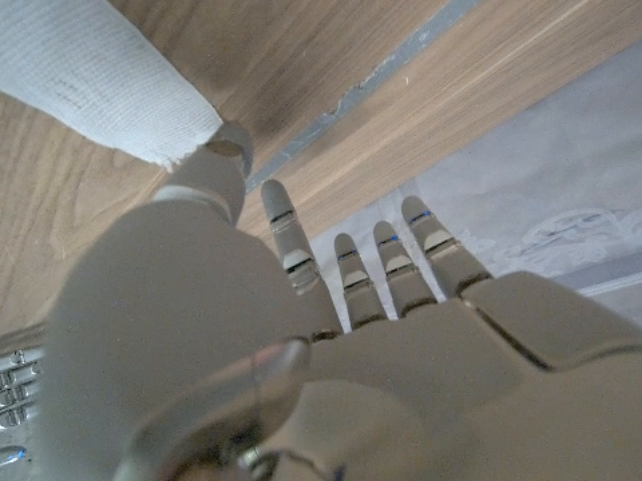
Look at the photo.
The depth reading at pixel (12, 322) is 321 mm.
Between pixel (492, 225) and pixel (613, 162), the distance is 131 mm.
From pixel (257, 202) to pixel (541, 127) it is 348 mm.
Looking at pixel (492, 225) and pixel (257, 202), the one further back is pixel (492, 225).
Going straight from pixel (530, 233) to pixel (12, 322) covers 586 mm.
